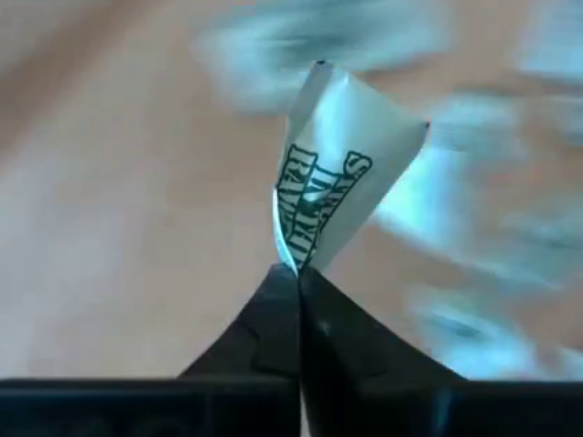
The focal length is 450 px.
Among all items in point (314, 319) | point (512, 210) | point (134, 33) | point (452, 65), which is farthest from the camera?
point (512, 210)

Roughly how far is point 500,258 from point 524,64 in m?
0.074

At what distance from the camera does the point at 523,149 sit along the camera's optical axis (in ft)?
0.564

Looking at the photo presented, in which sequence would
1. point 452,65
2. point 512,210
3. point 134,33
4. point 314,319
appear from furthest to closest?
1. point 512,210
2. point 452,65
3. point 134,33
4. point 314,319

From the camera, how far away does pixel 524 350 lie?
20.7cm

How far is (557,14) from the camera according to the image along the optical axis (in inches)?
6.04

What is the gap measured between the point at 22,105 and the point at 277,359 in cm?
11.0

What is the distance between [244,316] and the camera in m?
0.079

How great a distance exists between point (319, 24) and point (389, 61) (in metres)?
0.027

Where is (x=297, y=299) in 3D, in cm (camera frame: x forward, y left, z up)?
(8.8, -0.1, -1.6)

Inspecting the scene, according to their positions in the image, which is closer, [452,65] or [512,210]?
[452,65]

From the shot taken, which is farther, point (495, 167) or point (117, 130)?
point (495, 167)

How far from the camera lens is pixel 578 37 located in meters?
0.158

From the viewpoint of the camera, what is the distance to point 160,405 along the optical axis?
35mm

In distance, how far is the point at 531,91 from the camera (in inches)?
6.47

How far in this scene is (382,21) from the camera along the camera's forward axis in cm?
14.2

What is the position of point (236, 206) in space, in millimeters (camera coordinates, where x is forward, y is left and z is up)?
(151, 19, 4)

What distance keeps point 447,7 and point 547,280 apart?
4.79 inches

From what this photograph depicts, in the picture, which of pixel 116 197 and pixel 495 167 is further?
pixel 495 167

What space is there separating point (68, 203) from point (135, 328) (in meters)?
0.051

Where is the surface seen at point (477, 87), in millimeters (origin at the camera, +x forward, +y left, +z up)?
(159, -64, 45)

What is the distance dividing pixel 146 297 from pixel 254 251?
0.041 m

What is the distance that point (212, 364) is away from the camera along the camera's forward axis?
0.061 metres
